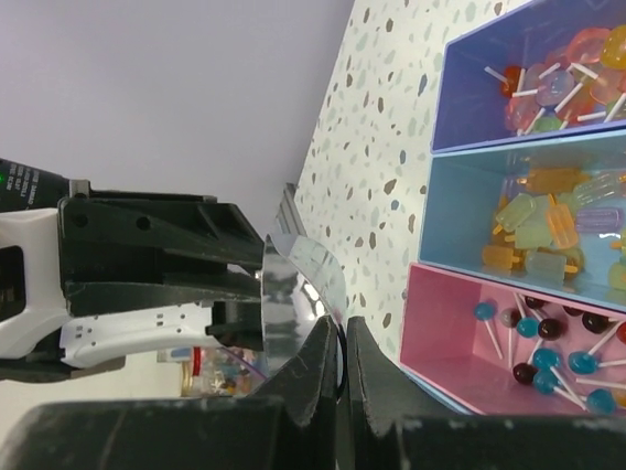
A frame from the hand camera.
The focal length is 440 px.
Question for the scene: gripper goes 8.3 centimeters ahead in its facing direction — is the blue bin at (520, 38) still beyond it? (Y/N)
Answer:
Y.
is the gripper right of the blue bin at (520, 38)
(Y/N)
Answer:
N.
